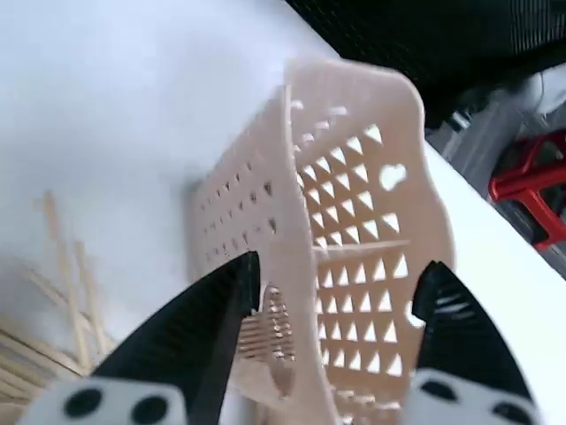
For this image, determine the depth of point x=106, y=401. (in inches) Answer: about 2.9in
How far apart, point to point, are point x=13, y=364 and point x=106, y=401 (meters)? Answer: about 0.214m
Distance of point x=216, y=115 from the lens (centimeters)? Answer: about 32.5cm
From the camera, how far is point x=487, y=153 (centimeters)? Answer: about 149.0cm
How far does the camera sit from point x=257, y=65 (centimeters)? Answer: about 35.1cm
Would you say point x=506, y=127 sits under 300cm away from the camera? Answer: yep
